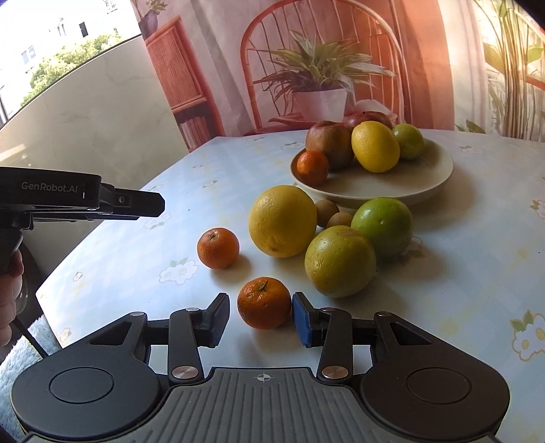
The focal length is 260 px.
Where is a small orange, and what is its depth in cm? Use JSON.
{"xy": [264, 302], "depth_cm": 13.2}
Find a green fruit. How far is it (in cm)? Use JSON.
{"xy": [339, 257], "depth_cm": 14.5}
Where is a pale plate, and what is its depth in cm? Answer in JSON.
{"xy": [411, 182], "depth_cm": 23.7}
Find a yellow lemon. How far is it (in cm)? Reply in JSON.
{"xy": [375, 147], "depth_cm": 23.6}
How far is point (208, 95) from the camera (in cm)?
66.5
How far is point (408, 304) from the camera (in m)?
0.14
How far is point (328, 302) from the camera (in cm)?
16.7
